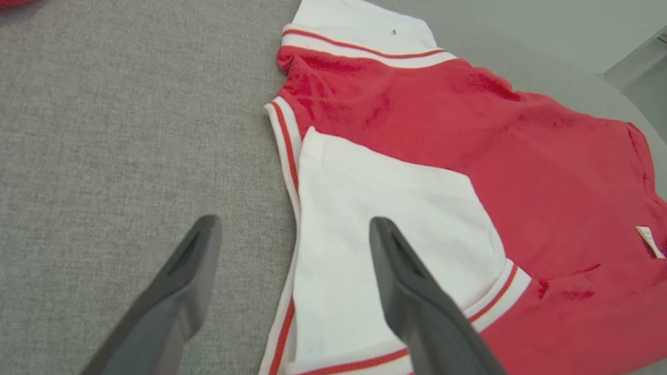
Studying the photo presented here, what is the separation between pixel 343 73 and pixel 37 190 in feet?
0.611

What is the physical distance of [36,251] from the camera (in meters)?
0.125

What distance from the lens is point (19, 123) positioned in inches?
5.63

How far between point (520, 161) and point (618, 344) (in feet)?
0.453

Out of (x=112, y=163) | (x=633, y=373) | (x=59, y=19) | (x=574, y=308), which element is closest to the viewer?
(x=112, y=163)

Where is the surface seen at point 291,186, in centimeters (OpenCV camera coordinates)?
(-2.2, -0.1, 19.0)

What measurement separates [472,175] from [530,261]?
0.215 feet

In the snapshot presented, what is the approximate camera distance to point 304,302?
0.155 metres

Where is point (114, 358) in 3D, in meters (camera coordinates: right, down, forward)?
(-0.038, 0.030, 0.057)

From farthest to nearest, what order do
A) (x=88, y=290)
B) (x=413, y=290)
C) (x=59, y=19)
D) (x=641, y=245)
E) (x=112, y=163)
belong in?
(x=641, y=245) → (x=59, y=19) → (x=112, y=163) → (x=88, y=290) → (x=413, y=290)

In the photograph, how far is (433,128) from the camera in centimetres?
26.3

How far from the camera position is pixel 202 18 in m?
0.228

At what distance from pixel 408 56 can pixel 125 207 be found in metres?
0.234

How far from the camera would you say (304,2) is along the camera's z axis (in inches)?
10.83

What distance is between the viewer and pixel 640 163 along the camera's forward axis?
412 mm

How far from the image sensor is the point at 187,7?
0.747 feet

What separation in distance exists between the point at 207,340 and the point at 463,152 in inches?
8.12

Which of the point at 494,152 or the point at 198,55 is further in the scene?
the point at 494,152

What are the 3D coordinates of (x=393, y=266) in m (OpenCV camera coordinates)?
(0.014, 0.019, 0.091)

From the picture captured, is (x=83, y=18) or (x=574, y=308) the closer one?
(x=83, y=18)

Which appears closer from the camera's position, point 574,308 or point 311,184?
point 311,184

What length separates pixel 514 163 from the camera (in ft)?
0.964

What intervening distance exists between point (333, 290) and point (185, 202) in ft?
0.261
